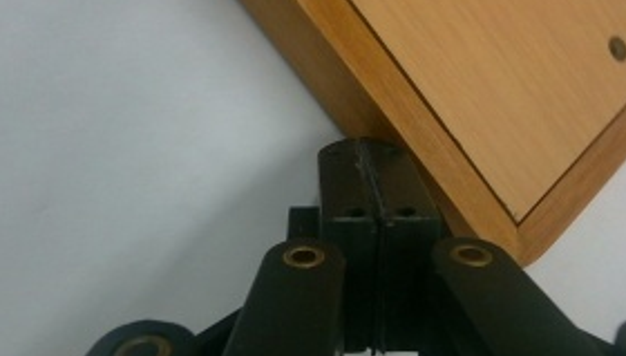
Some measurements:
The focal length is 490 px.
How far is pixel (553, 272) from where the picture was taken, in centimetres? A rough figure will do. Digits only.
12
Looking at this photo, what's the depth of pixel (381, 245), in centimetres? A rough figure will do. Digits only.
8
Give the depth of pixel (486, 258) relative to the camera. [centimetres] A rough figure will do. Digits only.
7
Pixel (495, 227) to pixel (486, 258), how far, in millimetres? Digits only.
26
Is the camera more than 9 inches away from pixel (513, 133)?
Nope
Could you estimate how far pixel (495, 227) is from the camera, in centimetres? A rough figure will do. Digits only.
10
